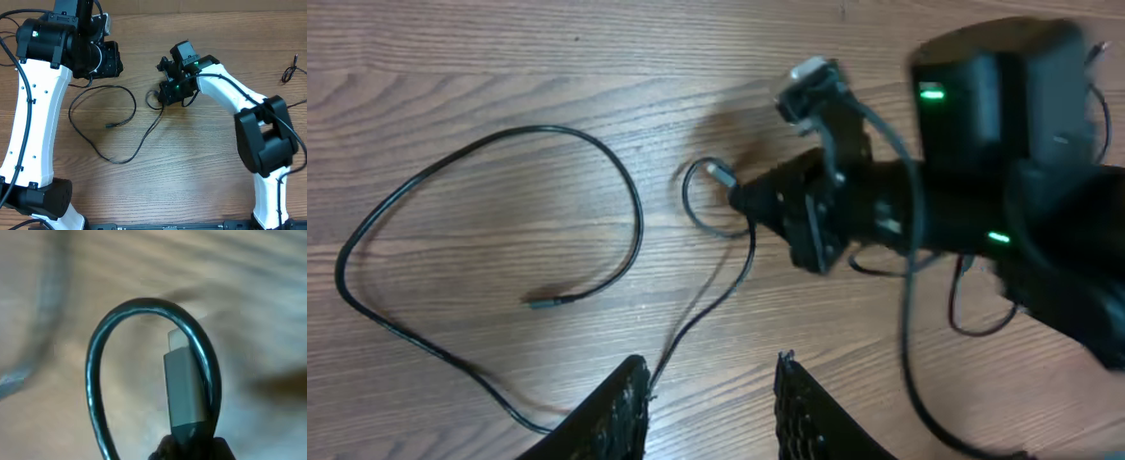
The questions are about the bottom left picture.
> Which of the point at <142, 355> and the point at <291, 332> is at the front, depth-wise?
The point at <291, 332>
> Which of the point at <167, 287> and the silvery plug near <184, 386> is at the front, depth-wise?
The silvery plug near <184, 386>
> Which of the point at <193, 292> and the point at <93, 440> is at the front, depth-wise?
The point at <193, 292>
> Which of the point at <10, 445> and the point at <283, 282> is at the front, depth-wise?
The point at <283, 282>
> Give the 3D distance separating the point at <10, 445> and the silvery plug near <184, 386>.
6.0 inches
